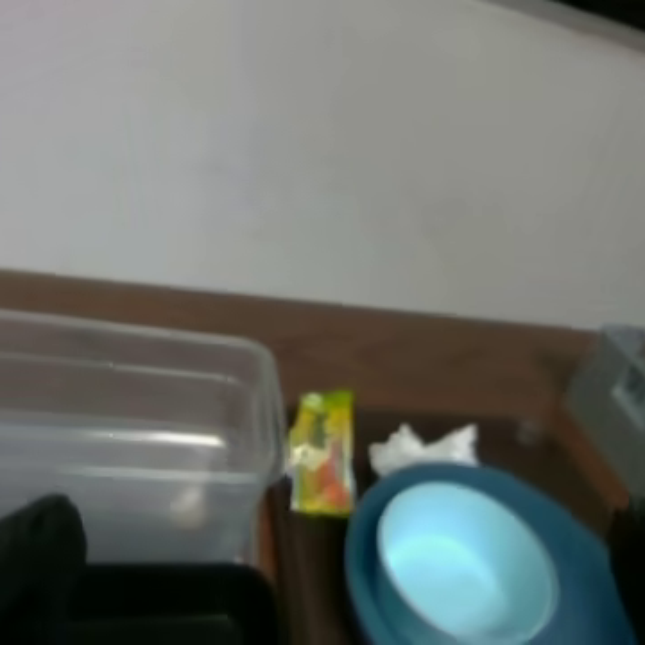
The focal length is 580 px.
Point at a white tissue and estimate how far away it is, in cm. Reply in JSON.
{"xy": [404, 450], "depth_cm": 48.2}
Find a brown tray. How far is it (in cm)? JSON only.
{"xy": [515, 450], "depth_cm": 56.1}
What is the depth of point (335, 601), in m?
0.378
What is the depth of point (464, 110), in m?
0.619
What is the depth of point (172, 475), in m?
0.306
